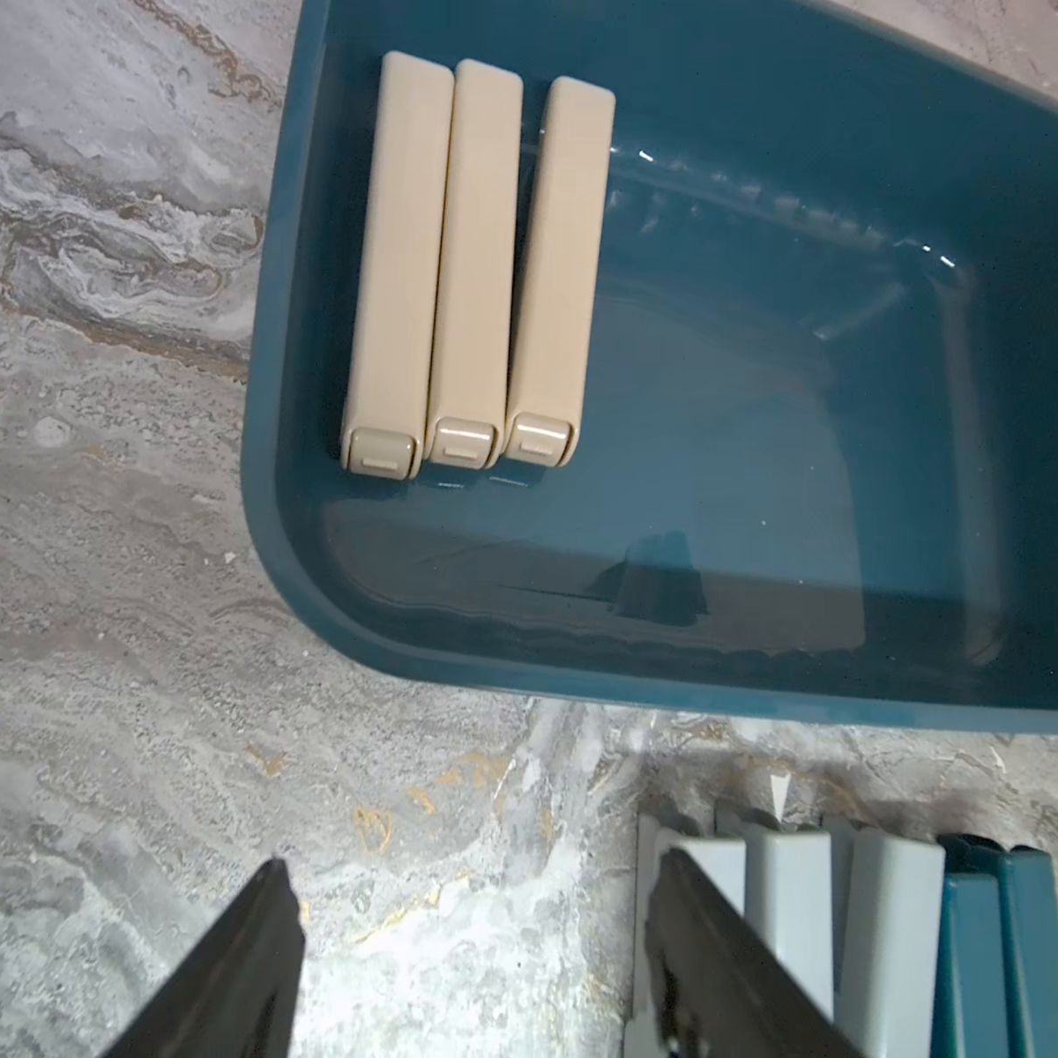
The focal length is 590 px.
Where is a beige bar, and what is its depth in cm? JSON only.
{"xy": [382, 435], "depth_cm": 19.6}
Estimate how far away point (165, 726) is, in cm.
19.3
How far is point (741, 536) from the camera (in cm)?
25.4
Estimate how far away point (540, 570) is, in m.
0.230
